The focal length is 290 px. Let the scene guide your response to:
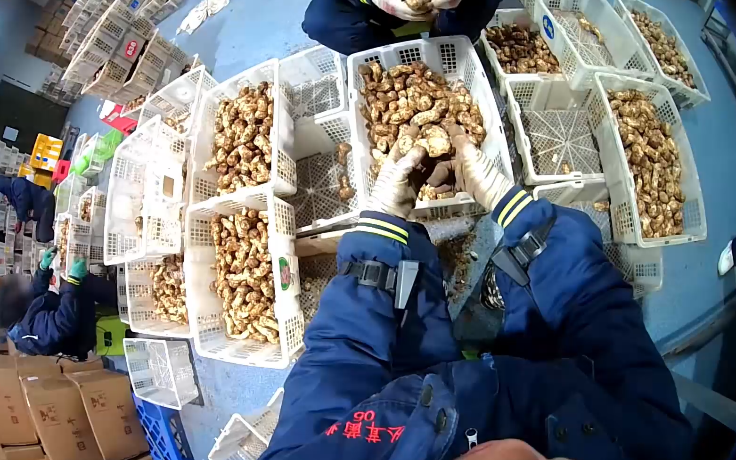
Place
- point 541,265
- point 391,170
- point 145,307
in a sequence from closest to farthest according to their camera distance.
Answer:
point 541,265 → point 391,170 → point 145,307

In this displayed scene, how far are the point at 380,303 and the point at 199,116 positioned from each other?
0.975 metres

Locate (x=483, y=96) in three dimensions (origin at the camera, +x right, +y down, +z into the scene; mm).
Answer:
(294, -338, 633)

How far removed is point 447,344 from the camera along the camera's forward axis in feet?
1.493

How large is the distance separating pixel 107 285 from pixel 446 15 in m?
2.259

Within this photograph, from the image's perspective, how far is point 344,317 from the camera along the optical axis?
359 mm

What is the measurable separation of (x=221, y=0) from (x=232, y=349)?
2.496 meters

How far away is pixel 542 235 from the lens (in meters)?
0.352

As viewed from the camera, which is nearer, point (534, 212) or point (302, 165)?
point (534, 212)

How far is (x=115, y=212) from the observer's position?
2.623 ft

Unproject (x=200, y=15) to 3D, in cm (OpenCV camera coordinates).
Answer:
(-138.7, -186.7, 162.8)

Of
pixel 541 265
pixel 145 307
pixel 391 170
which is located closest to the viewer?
pixel 541 265

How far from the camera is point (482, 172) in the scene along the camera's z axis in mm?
393

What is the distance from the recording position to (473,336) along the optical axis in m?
0.845

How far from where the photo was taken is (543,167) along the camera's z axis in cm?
83.9

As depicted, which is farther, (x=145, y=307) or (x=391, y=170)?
(x=145, y=307)

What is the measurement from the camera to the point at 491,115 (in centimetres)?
61.0

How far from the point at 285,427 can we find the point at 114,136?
2543 mm

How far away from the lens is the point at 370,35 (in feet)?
2.345

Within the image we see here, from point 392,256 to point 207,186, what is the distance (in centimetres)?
79.0

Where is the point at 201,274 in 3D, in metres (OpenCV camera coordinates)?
(-0.536, 0.142, 0.814)

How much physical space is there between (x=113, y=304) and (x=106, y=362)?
0.757 m
